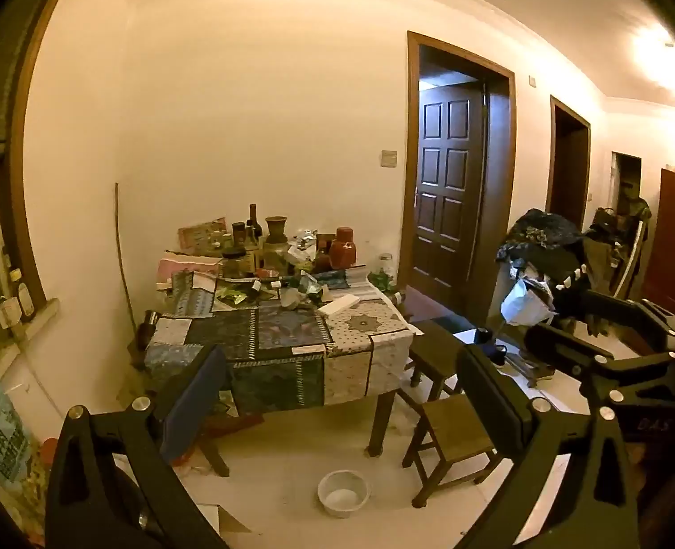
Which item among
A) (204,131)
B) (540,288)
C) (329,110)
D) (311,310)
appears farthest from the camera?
(540,288)

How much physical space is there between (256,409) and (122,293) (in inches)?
38.35

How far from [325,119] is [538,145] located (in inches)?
62.31

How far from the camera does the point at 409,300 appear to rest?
7.845 feet

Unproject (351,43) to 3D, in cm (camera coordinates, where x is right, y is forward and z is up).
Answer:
(6.2, 98.1, 112.3)

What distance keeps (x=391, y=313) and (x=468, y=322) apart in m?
1.517

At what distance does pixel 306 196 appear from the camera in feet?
4.060

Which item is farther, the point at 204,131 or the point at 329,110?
the point at 329,110

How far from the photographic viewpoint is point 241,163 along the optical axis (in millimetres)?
1096

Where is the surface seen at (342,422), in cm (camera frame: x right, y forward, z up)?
(2.1, 119.3, -72.1)

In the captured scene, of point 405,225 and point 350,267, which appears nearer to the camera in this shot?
point 350,267

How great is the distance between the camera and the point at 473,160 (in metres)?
1.727

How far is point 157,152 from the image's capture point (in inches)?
37.42

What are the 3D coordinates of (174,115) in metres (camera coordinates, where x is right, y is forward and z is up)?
(-0.738, 0.911, 0.705)

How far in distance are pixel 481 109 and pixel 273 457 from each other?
8.045 feet

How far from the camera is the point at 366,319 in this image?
31.34 inches

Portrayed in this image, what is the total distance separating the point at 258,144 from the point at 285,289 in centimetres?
66.7

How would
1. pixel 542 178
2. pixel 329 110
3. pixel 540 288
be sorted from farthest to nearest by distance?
pixel 542 178
pixel 540 288
pixel 329 110

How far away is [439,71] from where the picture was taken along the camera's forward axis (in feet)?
4.909

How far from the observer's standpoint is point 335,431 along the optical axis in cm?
113.7

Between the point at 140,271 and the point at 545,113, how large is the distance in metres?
2.852

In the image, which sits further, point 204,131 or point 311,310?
point 204,131

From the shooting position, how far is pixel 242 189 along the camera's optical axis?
114.2 centimetres
